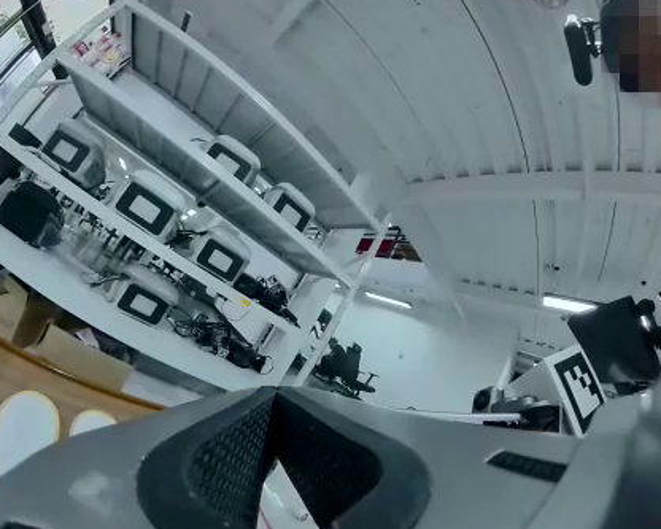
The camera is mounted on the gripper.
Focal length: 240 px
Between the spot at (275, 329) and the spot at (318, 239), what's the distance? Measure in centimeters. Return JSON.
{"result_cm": 83}
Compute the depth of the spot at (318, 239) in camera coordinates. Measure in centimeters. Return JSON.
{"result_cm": 205}
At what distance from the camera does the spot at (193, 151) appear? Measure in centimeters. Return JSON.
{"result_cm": 83}
